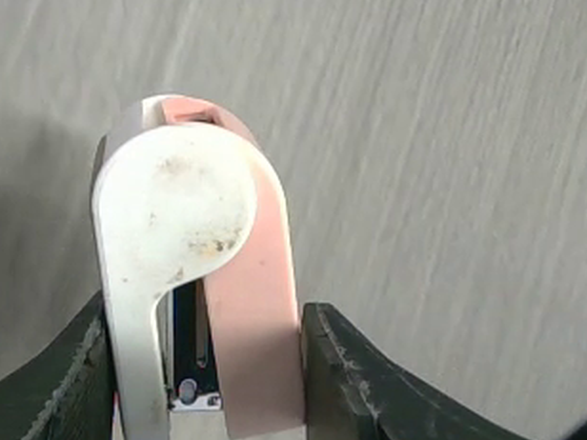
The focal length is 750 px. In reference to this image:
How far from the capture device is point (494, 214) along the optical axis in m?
0.250

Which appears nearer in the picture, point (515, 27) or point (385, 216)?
point (385, 216)

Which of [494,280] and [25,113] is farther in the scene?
[494,280]

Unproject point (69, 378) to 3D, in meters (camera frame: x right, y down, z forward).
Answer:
(-0.031, 0.022, 0.100)

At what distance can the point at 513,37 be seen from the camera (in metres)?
0.251

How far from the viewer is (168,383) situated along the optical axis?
0.130 metres

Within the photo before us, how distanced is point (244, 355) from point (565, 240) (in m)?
0.177

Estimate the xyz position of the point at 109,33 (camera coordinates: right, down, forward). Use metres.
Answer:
(-0.044, -0.045, 0.176)

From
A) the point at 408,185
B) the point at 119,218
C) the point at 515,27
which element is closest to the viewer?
the point at 119,218

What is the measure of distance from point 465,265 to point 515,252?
0.023m

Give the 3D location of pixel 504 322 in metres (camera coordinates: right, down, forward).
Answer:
(0.070, 0.034, 0.256)

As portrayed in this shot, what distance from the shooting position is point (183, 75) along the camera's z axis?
0.187 meters

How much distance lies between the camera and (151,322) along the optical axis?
0.121 meters

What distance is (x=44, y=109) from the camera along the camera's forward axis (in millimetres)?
168

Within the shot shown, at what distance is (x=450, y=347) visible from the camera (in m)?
0.243

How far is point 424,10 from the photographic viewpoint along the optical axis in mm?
229

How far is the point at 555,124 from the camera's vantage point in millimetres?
265

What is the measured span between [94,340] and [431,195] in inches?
5.50

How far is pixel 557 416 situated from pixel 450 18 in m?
0.145

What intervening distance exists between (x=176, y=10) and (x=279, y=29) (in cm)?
3.0

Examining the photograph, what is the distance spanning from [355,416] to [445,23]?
17.0 centimetres

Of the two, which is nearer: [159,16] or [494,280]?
[159,16]

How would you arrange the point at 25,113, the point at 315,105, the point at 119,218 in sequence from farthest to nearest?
the point at 315,105 → the point at 25,113 → the point at 119,218
